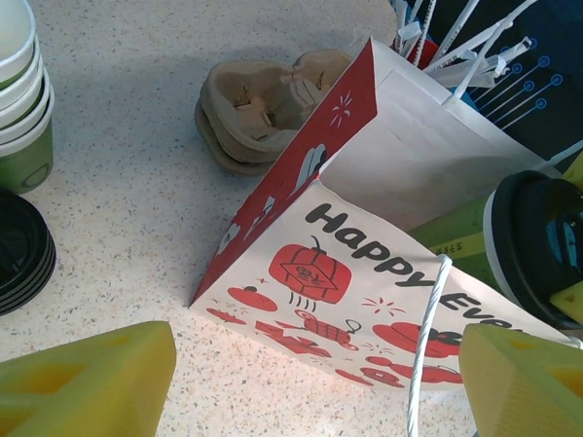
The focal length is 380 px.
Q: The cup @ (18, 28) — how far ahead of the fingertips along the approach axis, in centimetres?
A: 16.6
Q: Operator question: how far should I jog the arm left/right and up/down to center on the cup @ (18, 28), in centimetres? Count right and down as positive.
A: -17.2, -6.4
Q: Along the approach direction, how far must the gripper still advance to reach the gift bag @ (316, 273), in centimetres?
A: 9.8
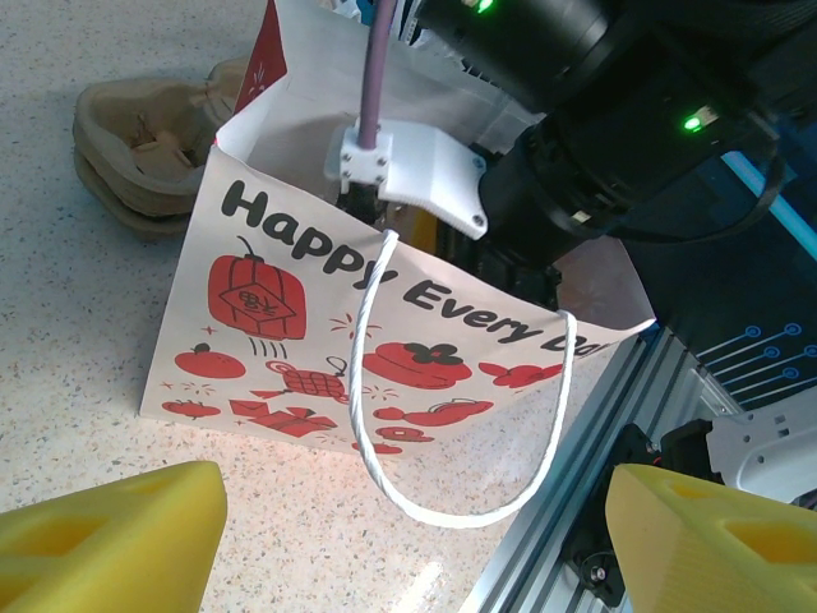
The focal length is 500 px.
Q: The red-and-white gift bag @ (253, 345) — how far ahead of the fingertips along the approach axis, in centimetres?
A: 14.9
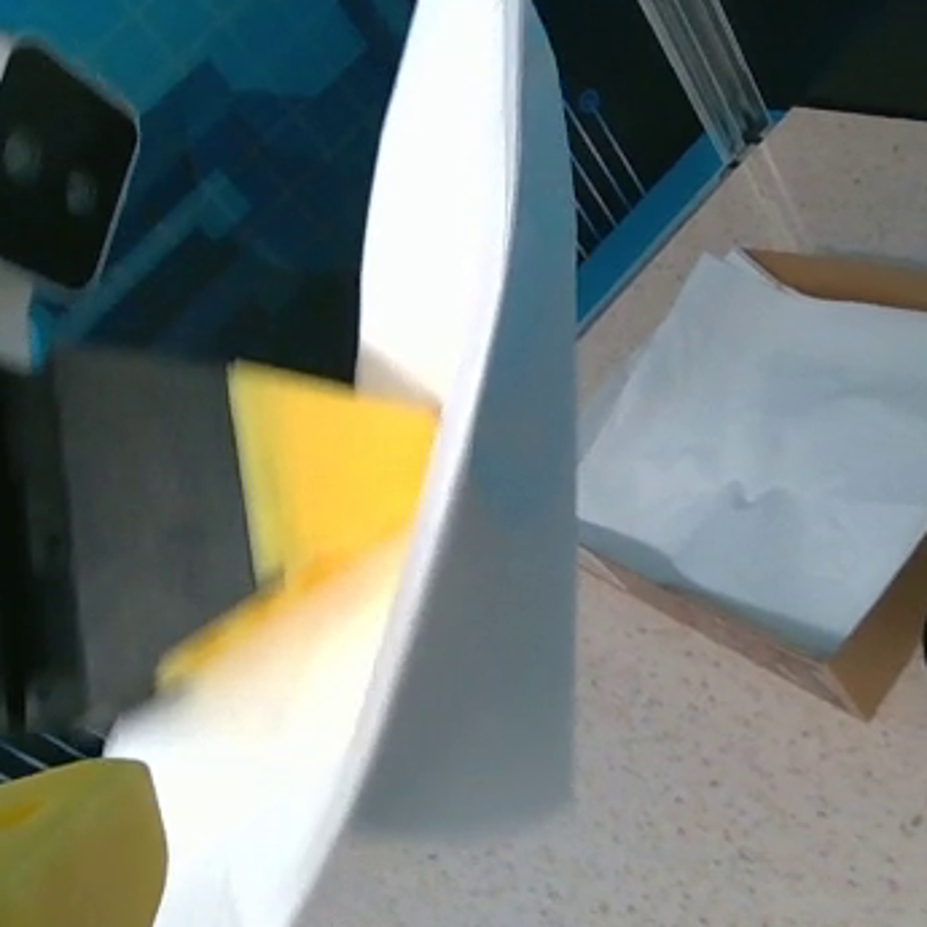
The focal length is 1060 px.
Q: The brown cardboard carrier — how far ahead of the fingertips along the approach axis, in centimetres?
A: 30.1
